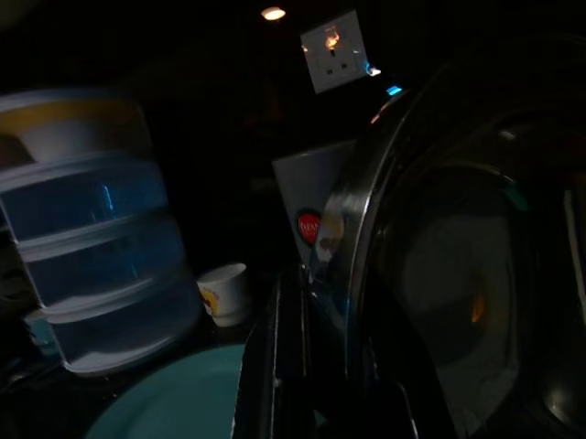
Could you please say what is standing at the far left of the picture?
It is a stack of rounded, see-through containers or drawers with pale rims.

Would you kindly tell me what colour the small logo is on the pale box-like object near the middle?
Mostly red

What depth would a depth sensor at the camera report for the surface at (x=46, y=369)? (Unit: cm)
65

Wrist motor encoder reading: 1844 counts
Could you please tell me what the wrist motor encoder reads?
The wrist motor encoder reads 1844 counts.

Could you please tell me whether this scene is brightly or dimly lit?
The scene is very dimly lit, with most of the background in darkness.

